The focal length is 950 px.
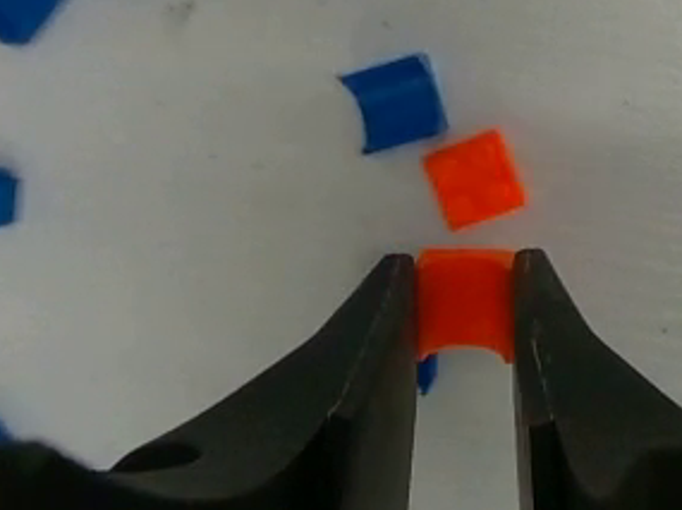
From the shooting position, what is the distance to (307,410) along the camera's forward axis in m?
0.09

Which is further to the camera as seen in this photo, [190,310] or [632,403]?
[190,310]

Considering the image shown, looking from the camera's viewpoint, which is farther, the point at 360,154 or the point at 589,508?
the point at 360,154

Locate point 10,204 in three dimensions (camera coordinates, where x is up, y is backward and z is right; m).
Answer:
(0.011, -0.213, -0.069)

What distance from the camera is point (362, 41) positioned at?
182mm

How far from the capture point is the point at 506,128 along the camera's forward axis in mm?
177

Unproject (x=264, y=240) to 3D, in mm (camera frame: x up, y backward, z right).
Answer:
(3, -199, -15)

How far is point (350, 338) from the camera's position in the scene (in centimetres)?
10.7

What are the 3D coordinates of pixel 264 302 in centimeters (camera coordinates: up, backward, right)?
(-0.9, -20.2, -1.5)

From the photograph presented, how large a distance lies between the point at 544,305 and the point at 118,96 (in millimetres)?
119

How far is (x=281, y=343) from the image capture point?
20.3cm

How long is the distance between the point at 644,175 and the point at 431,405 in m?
0.06

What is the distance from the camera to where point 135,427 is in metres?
0.22

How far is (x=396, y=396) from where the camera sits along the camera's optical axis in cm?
10.9

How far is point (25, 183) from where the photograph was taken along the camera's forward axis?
0.701 ft

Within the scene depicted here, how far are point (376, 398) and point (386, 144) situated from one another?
9.2cm

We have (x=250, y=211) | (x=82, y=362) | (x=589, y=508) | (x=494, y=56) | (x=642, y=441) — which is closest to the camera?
(x=589, y=508)

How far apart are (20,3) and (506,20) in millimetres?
98

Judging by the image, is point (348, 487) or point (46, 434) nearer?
point (348, 487)

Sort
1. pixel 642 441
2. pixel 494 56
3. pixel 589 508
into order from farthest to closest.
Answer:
pixel 494 56
pixel 642 441
pixel 589 508

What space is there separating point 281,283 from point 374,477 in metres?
0.11

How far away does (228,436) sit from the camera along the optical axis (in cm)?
8.2
